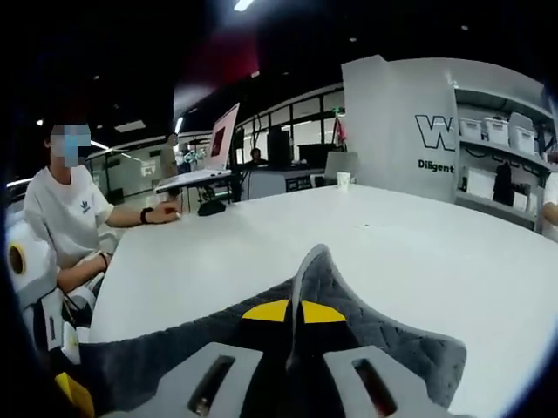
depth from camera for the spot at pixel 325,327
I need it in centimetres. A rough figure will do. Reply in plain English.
From the viewpoint of this photo, the spot at pixel 325,327 is 8 centimetres away.
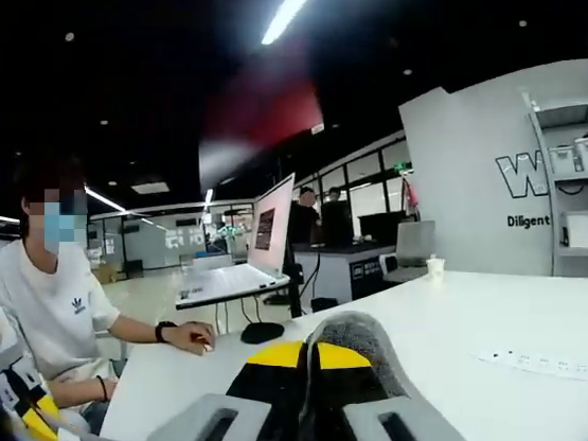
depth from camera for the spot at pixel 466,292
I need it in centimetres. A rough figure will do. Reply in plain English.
From the viewpoint of this photo, the spot at pixel 466,292 is 53 centimetres away.
